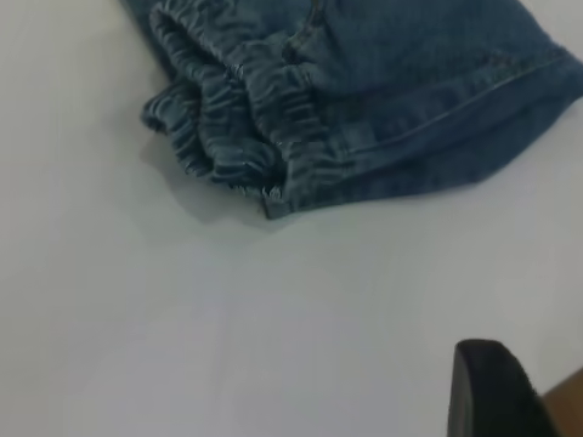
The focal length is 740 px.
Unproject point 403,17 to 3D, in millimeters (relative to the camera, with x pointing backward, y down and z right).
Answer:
(-524, -141, 78)

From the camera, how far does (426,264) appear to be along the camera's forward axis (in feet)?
1.58

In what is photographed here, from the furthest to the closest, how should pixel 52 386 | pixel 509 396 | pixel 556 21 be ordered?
1. pixel 556 21
2. pixel 52 386
3. pixel 509 396

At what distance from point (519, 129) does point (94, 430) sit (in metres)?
0.34

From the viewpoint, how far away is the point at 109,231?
46.0 cm

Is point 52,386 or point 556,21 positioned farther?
point 556,21

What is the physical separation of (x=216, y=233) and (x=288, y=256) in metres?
0.05

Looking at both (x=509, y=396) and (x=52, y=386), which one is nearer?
(x=509, y=396)

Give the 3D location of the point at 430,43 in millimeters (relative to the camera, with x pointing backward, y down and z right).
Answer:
(-513, -120, 95)

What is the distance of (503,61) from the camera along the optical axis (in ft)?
1.68

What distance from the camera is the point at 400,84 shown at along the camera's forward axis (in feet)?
1.62

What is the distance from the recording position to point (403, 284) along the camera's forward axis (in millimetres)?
475

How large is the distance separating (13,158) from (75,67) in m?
0.08

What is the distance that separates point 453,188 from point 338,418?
17.6cm

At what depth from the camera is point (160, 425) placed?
1.377ft

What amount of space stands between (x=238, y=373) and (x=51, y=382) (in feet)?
0.34

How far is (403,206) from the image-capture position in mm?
497

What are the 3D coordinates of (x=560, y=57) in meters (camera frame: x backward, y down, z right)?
(-0.519, -0.111, 0.185)

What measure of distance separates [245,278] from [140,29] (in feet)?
0.65

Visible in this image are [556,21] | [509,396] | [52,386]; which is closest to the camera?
[509,396]

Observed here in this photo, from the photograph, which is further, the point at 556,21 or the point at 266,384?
the point at 556,21

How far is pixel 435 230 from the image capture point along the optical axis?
1.620 feet

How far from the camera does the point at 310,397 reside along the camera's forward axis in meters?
0.44
